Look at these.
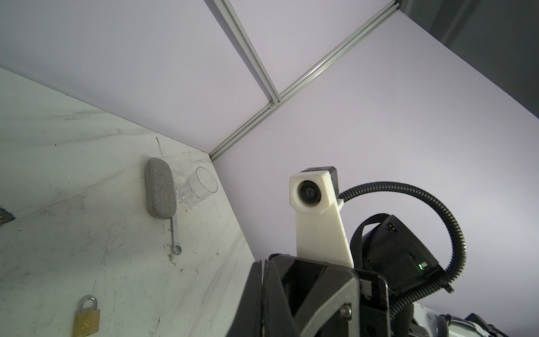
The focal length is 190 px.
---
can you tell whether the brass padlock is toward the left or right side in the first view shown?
Left.
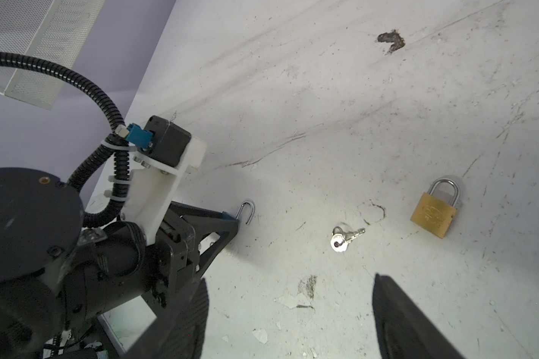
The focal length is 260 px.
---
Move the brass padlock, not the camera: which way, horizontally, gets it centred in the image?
Left.
